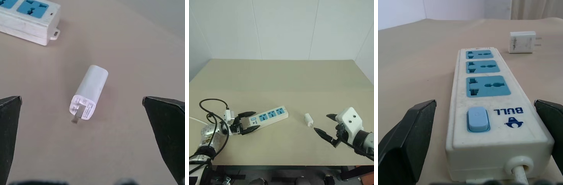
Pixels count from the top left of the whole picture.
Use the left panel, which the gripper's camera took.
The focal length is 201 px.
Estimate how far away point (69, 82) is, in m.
0.26
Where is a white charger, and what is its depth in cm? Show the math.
Position in the image: (89, 90)
Edge pixels: (78, 117), (98, 66)
Size in the image = √((98 − 78)² + (117 − 66)²) = 55 px
Physical size ≈ 6.0 cm
Depth = focal length × physical size ÷ size in the image = 201 × 6.0 ÷ 55 = 21.9 cm
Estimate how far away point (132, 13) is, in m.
0.37
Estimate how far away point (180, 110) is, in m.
0.07
